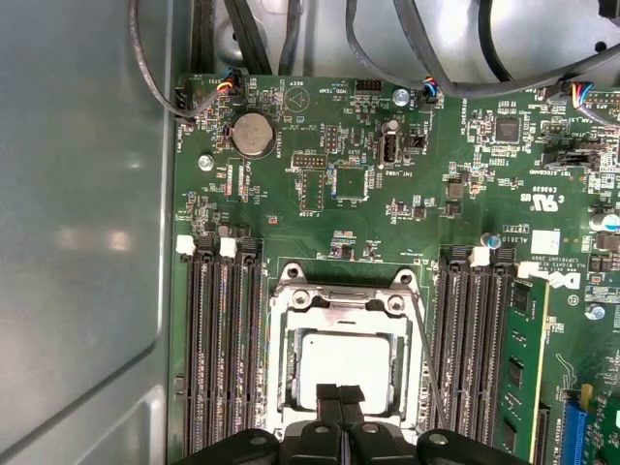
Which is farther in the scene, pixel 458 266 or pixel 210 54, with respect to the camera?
pixel 210 54

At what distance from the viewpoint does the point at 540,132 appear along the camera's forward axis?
0.182 meters

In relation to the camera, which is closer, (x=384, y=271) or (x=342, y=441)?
(x=342, y=441)

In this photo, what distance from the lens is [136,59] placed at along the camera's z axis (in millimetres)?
156

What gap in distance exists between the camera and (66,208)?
12.0cm

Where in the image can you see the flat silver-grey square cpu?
(345, 360)

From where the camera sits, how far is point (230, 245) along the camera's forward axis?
175mm

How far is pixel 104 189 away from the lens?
0.458 feet

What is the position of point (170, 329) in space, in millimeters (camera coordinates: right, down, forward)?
(-72, 48, 197)

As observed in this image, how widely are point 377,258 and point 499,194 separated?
0.067m

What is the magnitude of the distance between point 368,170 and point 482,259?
6.6 cm

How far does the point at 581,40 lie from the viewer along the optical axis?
0.191 meters

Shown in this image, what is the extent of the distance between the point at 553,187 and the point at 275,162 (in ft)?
0.444

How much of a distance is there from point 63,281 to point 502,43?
21.9cm

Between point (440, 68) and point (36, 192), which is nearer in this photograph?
point (36, 192)

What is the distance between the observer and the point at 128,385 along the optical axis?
16.3 centimetres

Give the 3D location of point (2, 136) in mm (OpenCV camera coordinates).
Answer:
(-77, -26, 95)

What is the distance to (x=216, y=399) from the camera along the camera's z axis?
0.643 feet
